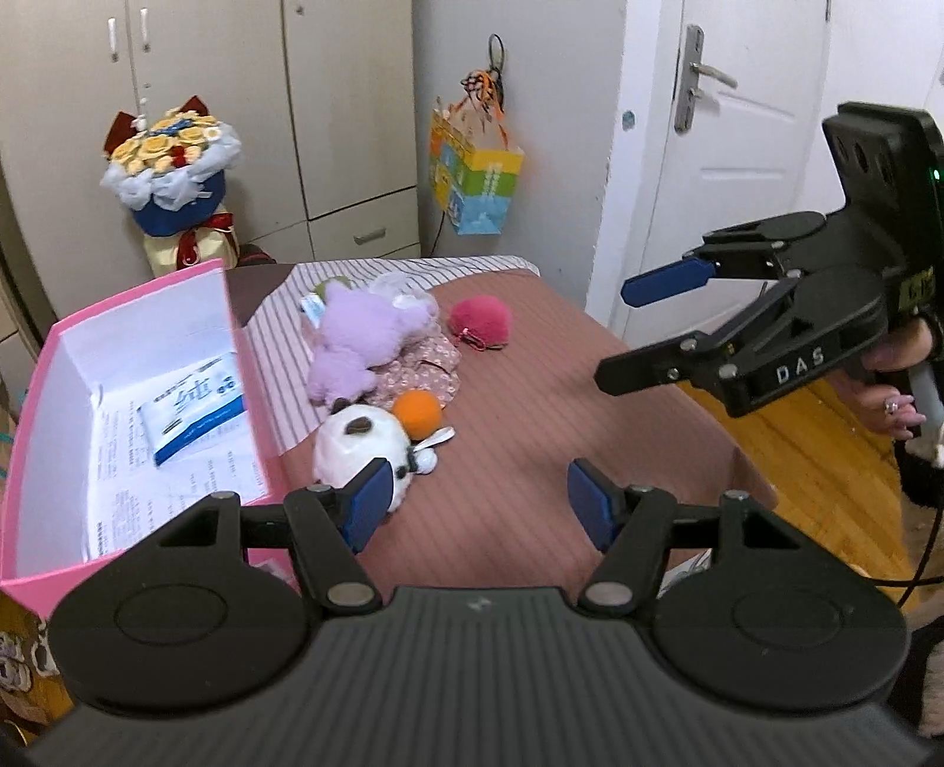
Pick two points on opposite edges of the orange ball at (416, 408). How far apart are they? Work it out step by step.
Real size ≈ 3.8 cm
Edge pixels: (405, 392), (433, 432)
Apparent size = sqrt((433 - 405)^2 + (432 - 392)^2) = 49 px
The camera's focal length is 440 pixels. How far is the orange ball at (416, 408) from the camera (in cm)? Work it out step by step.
Depth = focal length * real size / apparent size = 440 * 3.8 / 49 = 34.1 cm
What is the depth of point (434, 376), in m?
0.385
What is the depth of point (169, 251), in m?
0.664
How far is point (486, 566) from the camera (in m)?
0.274
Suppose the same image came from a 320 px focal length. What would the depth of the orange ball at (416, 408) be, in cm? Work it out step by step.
Depth = focal length * real size / apparent size = 320 * 3.8 / 49 = 24.8 cm
